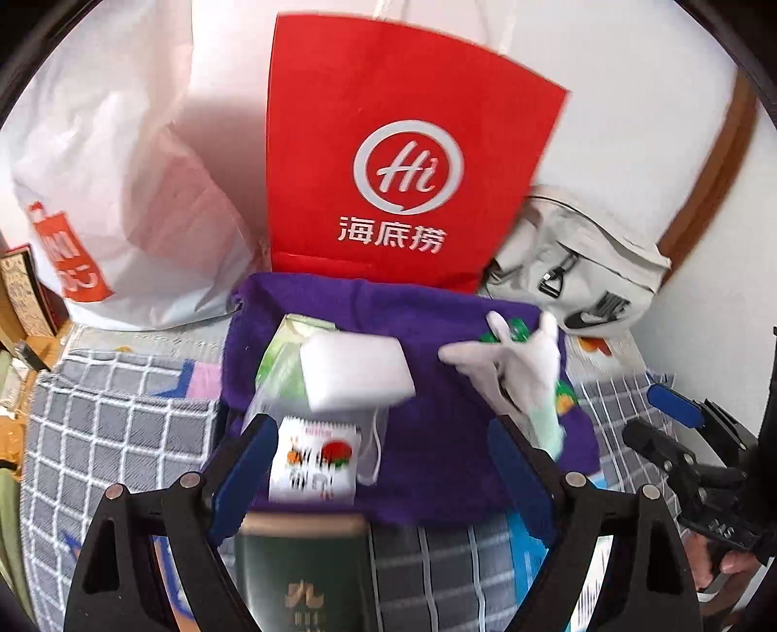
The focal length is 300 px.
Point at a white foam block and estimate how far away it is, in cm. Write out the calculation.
Position in the image: (349, 372)
Edge pixels: (354, 333), (360, 408)
Size in pixels = √((360 − 354)² + (408 − 333)²) = 75 px
True size ≈ 5.5 cm
Distance = focal length × true size ÷ size in pixels = 300 × 5.5 ÷ 75 = 22.0 cm
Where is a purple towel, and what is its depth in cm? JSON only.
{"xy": [438, 475], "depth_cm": 22.7}
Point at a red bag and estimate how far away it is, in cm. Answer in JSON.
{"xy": [406, 139], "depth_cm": 18.5}
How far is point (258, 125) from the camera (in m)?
0.237
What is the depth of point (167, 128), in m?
0.125
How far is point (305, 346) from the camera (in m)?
0.203
